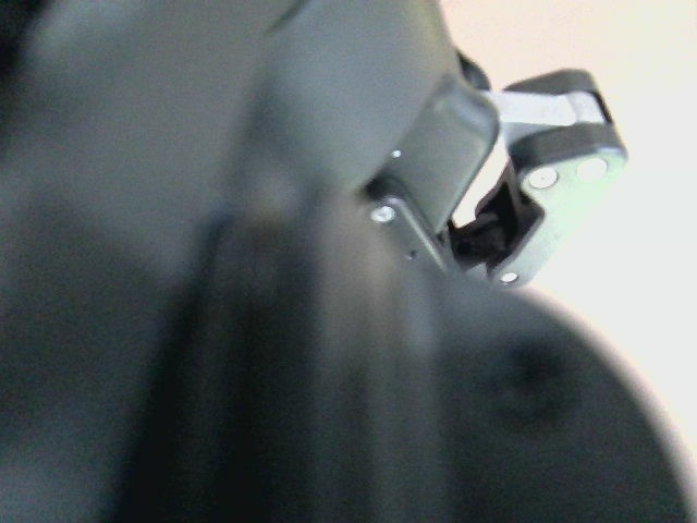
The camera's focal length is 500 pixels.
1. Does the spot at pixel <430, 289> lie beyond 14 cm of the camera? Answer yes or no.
No.
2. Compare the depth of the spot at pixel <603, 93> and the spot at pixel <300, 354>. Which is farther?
The spot at pixel <603, 93>.
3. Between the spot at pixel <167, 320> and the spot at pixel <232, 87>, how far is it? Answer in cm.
3.2 cm.
